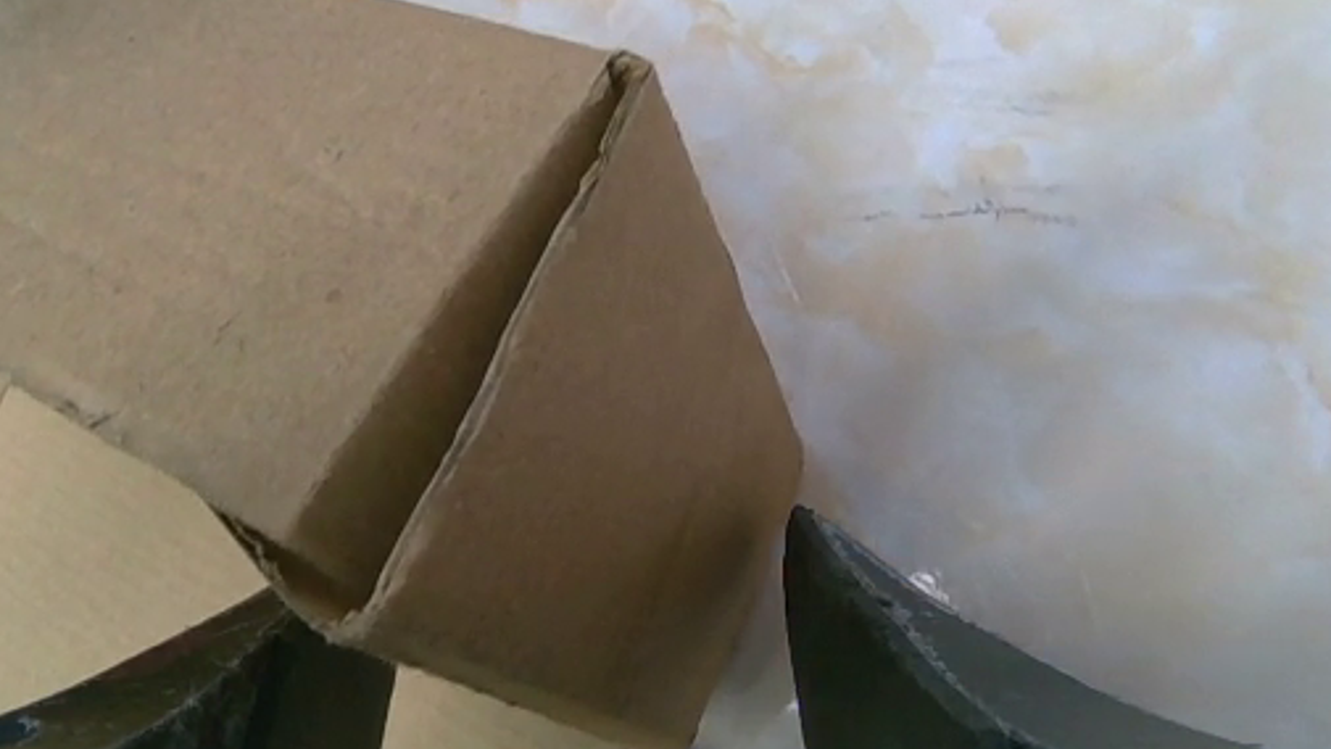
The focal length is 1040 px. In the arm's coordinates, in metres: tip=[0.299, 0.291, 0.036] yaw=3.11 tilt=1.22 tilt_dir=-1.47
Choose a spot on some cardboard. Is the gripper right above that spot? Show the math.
Cardboard: at (378, 267)
Where the gripper would land: (596, 541)
Offset right in the picture: about 0.011 m (measured parallel to the ground, though from here the point appears left of the landing spot)
Offset up in the picture: about 0.007 m
Picture right, in the arm's axes = (cos(yaw), sin(yaw)) = (cos(3.11), sin(3.11)) = (-1.000, 0.032)
Picture up, in the arm's axes = (-sin(yaw), cos(yaw)) = (-0.032, -1.000)
Move = offset right * picture right + offset up * picture up = 0.011 * (-1.000, 0.032) + 0.007 * (-0.032, -1.000) = (-0.011, -0.007) m
Target = tip + move = (0.299, 0.291) + (-0.011, -0.007) = (0.288, 0.284) m
Distance to move = sqrt((-0.011)^2 + (-0.007)^2) = 0.013 m
Lined up (within 0.02 m)? 0.013 < 0.02, so yes
